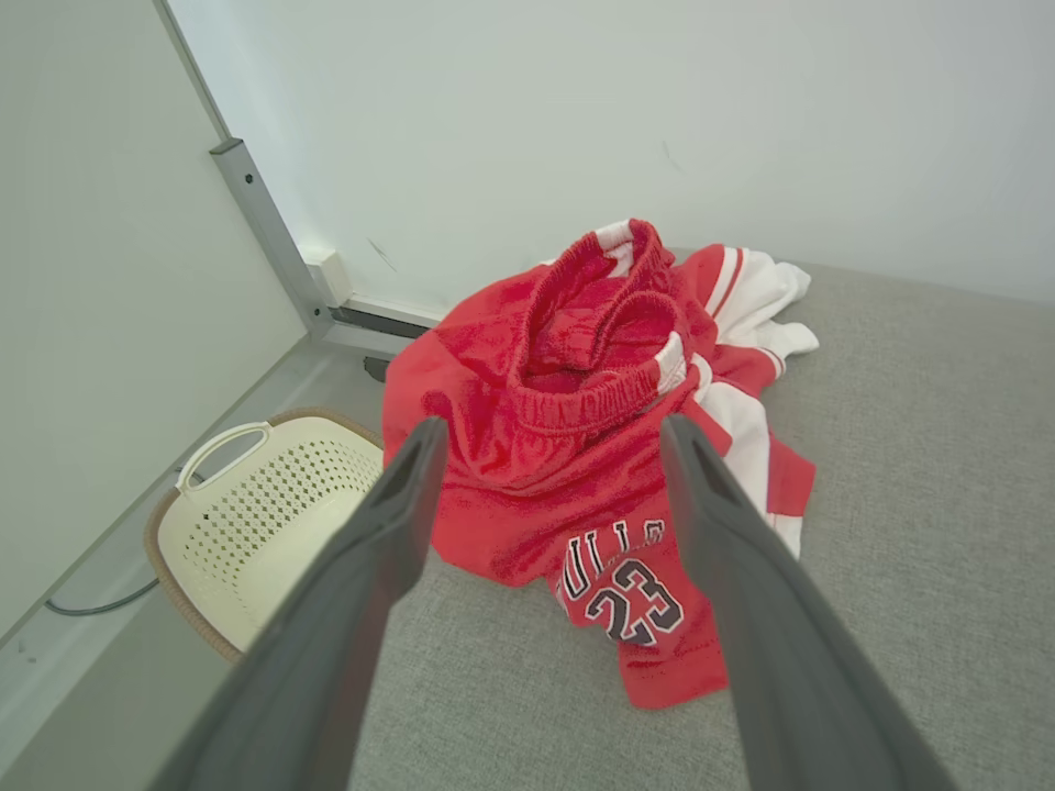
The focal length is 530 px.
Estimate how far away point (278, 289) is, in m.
0.876
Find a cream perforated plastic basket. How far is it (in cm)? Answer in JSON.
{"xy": [282, 496], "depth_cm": 71.4}
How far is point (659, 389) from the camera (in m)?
0.236
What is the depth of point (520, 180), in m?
0.653
